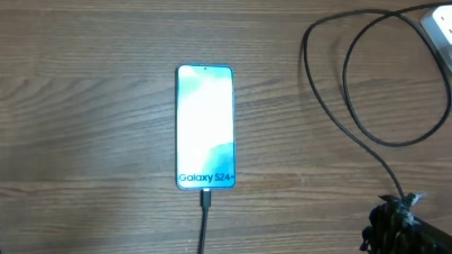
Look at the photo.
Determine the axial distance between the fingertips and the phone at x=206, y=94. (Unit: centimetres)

About 36.0 cm

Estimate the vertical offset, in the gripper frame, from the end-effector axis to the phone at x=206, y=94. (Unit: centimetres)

Down: 13.2 cm

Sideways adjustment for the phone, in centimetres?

Right: 4.3 cm

